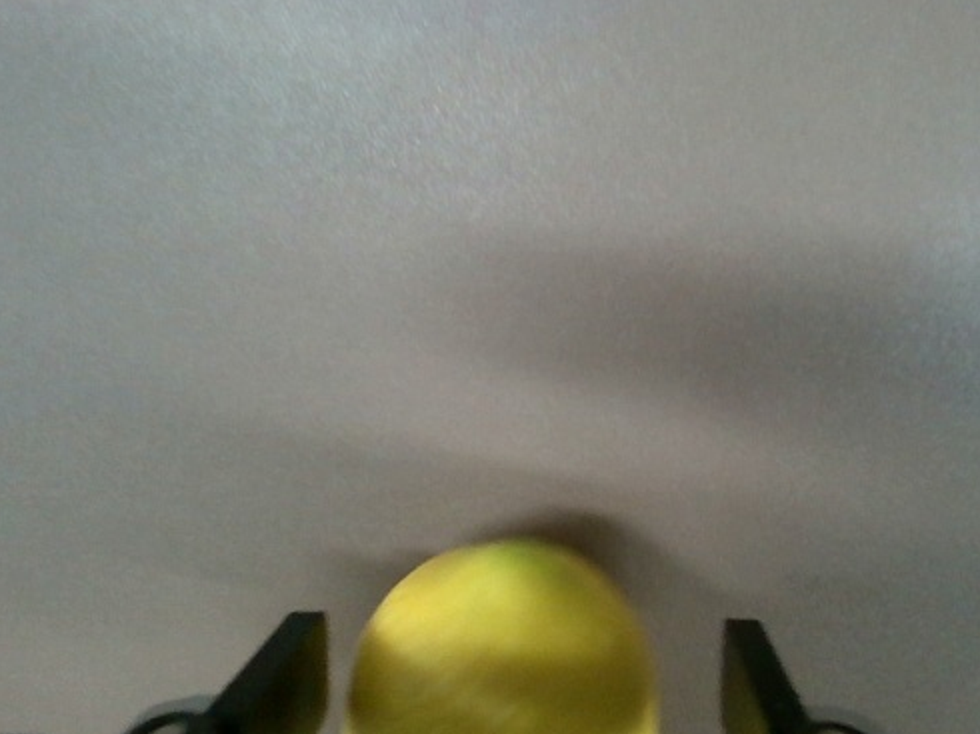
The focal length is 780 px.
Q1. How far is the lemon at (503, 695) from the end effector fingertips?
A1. Roughly 3.2 centimeters

